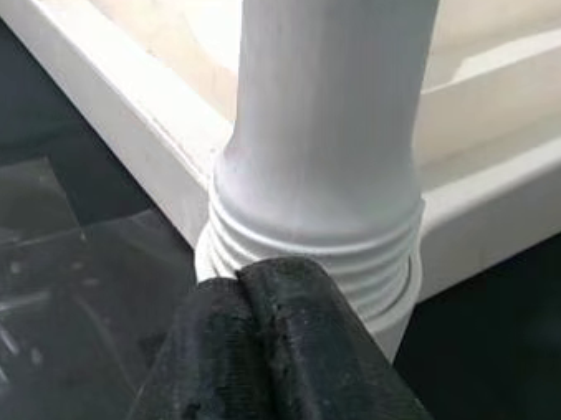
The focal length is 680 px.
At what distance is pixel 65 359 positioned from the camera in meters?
0.179

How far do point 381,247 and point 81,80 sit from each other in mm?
172

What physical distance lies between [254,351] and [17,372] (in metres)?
0.128

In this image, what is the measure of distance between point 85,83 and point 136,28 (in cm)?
5.5

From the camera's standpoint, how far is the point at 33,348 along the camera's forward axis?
182 millimetres

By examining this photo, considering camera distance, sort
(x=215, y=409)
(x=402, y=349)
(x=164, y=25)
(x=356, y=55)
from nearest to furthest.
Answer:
(x=215, y=409) → (x=356, y=55) → (x=402, y=349) → (x=164, y=25)

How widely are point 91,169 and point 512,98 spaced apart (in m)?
0.148

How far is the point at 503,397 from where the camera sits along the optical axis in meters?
0.177

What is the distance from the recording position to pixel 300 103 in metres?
0.119

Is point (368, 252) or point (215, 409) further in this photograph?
point (368, 252)

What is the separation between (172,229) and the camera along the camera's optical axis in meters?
0.226

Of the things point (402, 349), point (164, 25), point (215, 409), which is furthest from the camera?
point (164, 25)

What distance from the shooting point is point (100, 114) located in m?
0.255

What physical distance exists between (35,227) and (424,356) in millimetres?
131

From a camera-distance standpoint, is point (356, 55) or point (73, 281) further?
point (73, 281)

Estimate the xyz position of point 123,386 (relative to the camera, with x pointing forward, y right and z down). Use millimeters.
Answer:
(175, -42, 48)

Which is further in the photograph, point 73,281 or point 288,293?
point 73,281

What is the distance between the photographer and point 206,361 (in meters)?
0.068

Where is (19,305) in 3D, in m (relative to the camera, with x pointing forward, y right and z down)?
(0.193, -0.078, 0.029)

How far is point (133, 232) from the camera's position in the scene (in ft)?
0.730

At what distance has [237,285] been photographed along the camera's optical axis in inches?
3.40

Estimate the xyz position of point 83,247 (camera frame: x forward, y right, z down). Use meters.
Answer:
(0.214, -0.064, 0.012)

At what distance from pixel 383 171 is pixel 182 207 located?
0.096 metres
